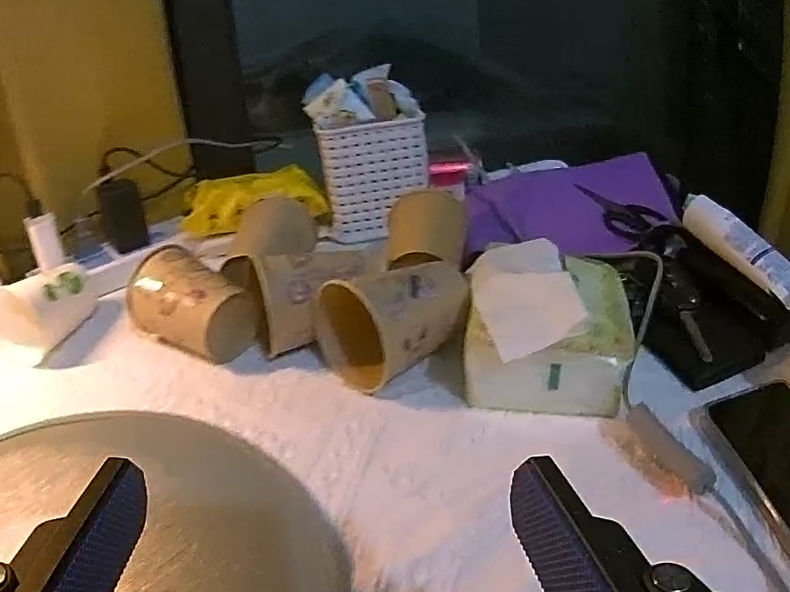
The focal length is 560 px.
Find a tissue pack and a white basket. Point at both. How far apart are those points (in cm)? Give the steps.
Tissue pack: at (575, 374), depth ≈ 28.1 cm
White basket: at (373, 160), depth ≈ 49.8 cm
Difference in the image plane ≈ 19.5 cm
Depth difference = 49.8 − 28.1 = 21.7 cm
Total distance = √(difference in the image plane² + depth difference²) = √(19.5² + 21.7²) = 29.2 cm
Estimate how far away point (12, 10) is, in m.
0.41
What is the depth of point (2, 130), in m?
0.48
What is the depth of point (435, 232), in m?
0.41
